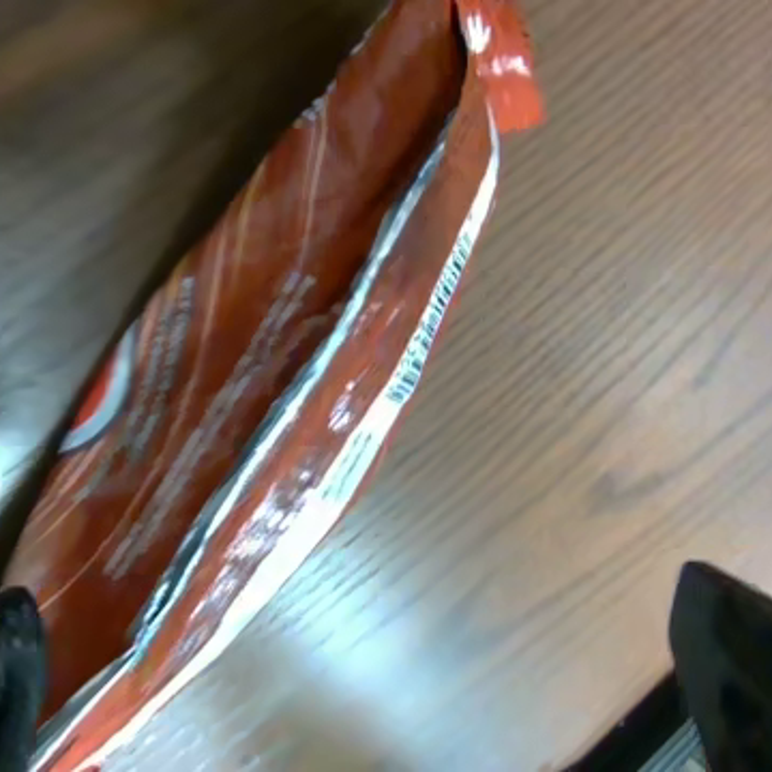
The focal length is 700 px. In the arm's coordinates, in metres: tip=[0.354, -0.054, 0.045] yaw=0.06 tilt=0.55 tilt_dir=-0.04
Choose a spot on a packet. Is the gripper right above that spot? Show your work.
Packet: pixel (243, 406)
Going straight down, the gripper lands at: (266, 546)
Gap right in the picture ≈ 0.002 m
Gap up in the picture ≈ 0.020 m
Picture right, in the arm's axes = (cos(yaw), sin(yaw)) = (cos(0.06), sin(0.06)) = (0.998, 0.060)
Picture up, in the arm's axes = (-sin(yaw), cos(yaw)) = (-0.060, 0.998)
Move = gap right × picture right + gap up × picture up = 0.002 × (0.998, 0.060) + 0.020 × (-0.060, 0.998) = (0.001, 0.020) m
Target = tip + move = (0.354, -0.054) + (0.001, 0.020) = (0.355, -0.034) m
Length of the move = √(0.001² + 0.020²) = 0.02002 m
Lined up (within 0.02 m)? 0.02002 ≥ 0.02, so no
